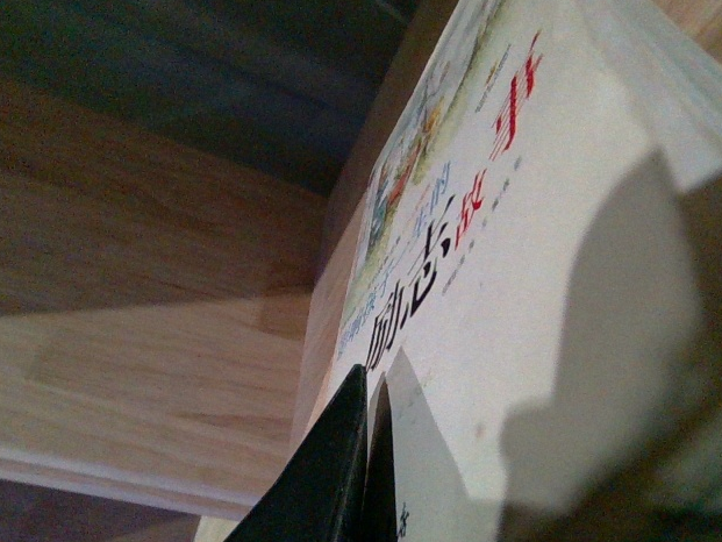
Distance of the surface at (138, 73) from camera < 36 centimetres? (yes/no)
No.
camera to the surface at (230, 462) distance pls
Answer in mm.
263 millimetres.
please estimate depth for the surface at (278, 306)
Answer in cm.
35.6 centimetres.
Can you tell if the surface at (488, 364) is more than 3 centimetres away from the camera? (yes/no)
Yes.
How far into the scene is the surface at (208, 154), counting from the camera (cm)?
45.2 centimetres.
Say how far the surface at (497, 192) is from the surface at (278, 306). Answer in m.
0.285 metres.
